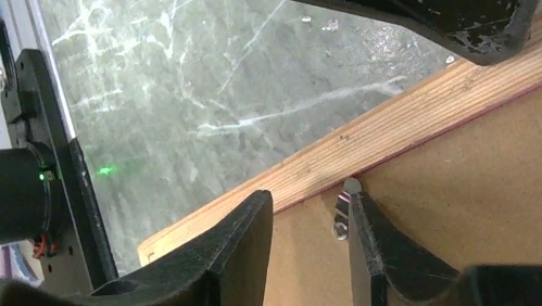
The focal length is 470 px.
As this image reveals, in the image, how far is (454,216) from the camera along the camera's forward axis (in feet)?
0.441

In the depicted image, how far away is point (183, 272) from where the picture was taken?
8.6 centimetres

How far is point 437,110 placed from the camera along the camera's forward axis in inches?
5.21

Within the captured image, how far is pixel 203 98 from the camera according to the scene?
231 mm

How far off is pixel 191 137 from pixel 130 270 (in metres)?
0.104

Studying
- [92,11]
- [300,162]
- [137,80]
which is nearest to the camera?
[300,162]

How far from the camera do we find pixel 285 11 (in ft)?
0.623

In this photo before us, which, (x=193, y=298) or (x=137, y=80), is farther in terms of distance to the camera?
(x=137, y=80)

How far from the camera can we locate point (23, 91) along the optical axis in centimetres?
35.1

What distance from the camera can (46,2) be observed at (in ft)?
1.160

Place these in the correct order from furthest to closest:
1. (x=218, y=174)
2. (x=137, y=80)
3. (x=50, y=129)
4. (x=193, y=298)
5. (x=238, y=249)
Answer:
1. (x=50, y=129)
2. (x=137, y=80)
3. (x=218, y=174)
4. (x=238, y=249)
5. (x=193, y=298)

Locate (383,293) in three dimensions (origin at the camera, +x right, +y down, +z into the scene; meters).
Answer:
(0.018, 0.022, 0.072)

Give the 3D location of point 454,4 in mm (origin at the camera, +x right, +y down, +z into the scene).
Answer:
(38, -31, 94)

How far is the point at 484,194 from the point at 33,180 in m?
0.286

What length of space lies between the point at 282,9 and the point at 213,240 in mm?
118

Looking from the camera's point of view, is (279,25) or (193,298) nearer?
(193,298)

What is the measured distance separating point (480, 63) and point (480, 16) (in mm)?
19

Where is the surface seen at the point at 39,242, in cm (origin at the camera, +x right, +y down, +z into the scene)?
(-15.7, 6.1, 34.4)

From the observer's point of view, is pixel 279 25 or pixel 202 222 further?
pixel 202 222

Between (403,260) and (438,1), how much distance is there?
0.175 feet

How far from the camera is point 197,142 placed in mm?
237

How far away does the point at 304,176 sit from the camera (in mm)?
174

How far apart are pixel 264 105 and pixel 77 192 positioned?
18.1 cm
